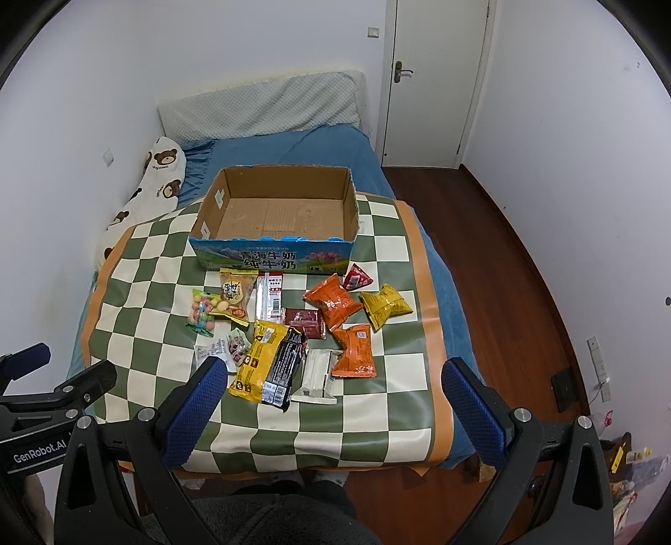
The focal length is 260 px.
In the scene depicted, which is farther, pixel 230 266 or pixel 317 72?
pixel 317 72

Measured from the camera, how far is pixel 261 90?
1311mm

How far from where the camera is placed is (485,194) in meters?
1.828

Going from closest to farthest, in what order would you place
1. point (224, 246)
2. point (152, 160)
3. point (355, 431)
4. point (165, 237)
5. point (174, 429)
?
point (174, 429), point (355, 431), point (224, 246), point (165, 237), point (152, 160)

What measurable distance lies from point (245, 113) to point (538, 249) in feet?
7.166

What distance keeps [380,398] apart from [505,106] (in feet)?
6.900

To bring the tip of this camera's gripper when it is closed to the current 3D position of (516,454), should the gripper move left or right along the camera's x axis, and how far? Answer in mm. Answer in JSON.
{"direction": "right", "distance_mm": 51}

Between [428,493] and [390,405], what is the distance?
3.064ft

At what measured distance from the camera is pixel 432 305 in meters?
0.308

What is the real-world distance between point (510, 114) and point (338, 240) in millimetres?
1957

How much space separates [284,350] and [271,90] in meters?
1.727

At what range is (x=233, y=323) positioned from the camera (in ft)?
0.960

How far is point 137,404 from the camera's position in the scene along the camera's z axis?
0.217m

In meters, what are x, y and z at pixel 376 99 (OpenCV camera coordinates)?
(0.315, -1.314, 1.523)

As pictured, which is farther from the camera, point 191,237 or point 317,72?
point 317,72

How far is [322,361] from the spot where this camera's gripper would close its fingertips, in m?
0.133

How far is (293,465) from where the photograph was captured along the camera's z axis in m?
0.212

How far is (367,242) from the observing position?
365 mm

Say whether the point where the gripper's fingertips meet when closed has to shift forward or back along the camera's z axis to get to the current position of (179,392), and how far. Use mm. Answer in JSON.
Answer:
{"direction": "back", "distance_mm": 52}

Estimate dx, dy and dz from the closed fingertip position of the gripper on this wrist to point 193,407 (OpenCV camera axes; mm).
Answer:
(-50, 8, -54)

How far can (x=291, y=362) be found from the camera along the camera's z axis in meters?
0.250

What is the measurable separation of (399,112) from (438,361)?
77.38 inches

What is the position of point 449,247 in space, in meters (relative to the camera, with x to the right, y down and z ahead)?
(0.749, -0.223, 1.544)

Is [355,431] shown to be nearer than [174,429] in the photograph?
No

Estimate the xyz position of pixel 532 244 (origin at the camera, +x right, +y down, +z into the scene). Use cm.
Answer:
(139.1, -26.3, 141.2)

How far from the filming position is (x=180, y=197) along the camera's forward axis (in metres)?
1.189

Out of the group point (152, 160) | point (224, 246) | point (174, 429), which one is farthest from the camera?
point (152, 160)
